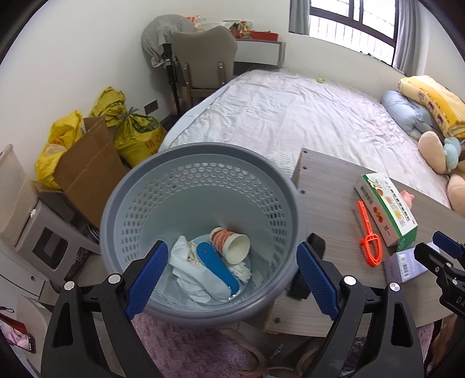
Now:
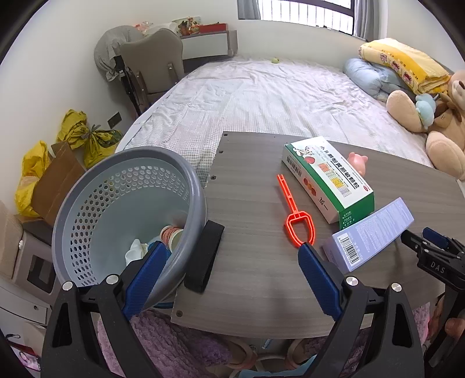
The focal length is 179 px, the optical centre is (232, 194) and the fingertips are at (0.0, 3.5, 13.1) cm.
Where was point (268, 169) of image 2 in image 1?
[345, 193]
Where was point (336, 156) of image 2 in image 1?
[395, 192]
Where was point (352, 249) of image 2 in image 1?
[406, 267]
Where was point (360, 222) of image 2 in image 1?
[410, 247]
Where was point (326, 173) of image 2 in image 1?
[390, 206]
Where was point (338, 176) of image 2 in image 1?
[397, 209]
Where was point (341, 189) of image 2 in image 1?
[400, 220]
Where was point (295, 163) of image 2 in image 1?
[369, 192]
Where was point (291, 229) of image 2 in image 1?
[368, 248]
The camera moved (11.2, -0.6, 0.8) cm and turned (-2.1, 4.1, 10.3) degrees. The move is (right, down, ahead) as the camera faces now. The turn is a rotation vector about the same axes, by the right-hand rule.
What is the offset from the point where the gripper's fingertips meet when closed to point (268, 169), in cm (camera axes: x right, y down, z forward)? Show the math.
Same point in image 1: (345, 193)
Lens distortion: too large to triangulate
Estimated depth ≈ 25.7 cm
Right of the camera ≈ 5.3 cm
Down from the camera ≈ -3.7 cm
Offset = (right, down, depth) − fingertips = (5.3, -3.7, 25.7) − (0.0, 3.5, 13.1) = (5.3, -7.2, 12.6) cm
Between the fingers? no
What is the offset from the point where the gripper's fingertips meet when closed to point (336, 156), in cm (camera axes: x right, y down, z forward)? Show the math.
Same point in image 1: (395, 192)
Lens distortion: too large to triangulate
Estimated depth ≈ 22.6 cm
Right of the camera ≈ 15.3 cm
Down from the camera ≈ -5.6 cm
Offset = (right, down, depth) − fingertips = (15.3, -5.6, 22.6) − (0.0, 3.5, 13.1) = (15.3, -9.1, 9.5) cm
Between the fingers? no
